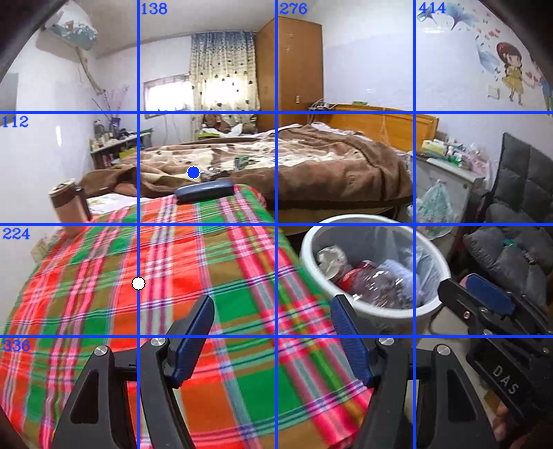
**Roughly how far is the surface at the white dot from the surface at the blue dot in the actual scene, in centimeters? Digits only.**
77.0

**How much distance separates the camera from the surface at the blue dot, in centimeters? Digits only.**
89.2

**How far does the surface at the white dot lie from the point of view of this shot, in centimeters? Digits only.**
24.7

